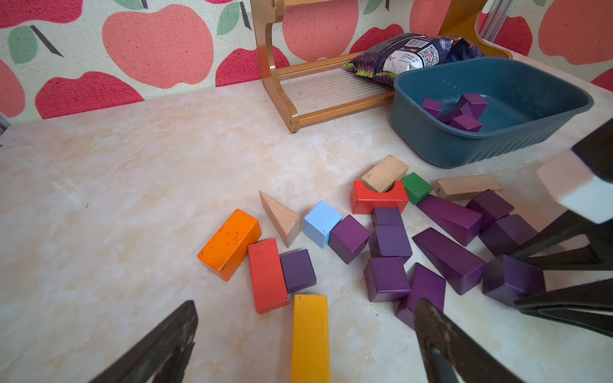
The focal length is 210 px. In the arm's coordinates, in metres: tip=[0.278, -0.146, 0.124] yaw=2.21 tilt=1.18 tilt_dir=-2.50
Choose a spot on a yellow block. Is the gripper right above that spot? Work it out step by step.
Yellow block: pixel (310, 338)
Spot straight below the gripper: (304, 342)
Error right in the image ≈ 0.005 m
Error up in the image ≈ 0.002 m
Image right, in the arm's axes = (cos(yaw), sin(yaw)) = (cos(2.21), sin(2.21)) = (-0.597, 0.803)
Image up, in the arm's axes = (-sin(yaw), cos(yaw)) = (-0.803, -0.597)
Move = error right × image right + error up × image up = 0.005 × (-0.597, 0.803) + 0.002 × (-0.803, -0.597) = (-0.005, 0.003) m
Target = tip + move = (0.278, -0.146) + (-0.005, 0.003) = (0.273, -0.143) m
Distance to move = √((-0.005)² + 0.003²) = 0.006 m
Lined up (within 0.02 m)? 0.006 < 0.02, so yes
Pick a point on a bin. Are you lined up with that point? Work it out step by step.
Bin: pixel (464, 145)
Spot straight below the gripper: (304, 342)
Error right in the image ≈ 0.198 m
Error up in the image ≈ 0.181 m
Image right, in the arm's axes = (cos(yaw), sin(yaw)) = (cos(2.21), sin(2.21)) = (-0.597, 0.803)
Image up, in the arm's axes = (-sin(yaw), cos(yaw)) = (-0.803, -0.597)
Move = error right × image right + error up × image up = 0.198 × (-0.597, 0.803) + 0.181 × (-0.803, -0.597) = (-0.264, 0.051) m
Target = tip + move = (0.278, -0.146) + (-0.264, 0.051) = (0.014, -0.095) m
Distance to move = √((-0.264)² + 0.051²) = 0.269 m
Lined up (within 0.02 m)? 0.269 ≥ 0.02, so no
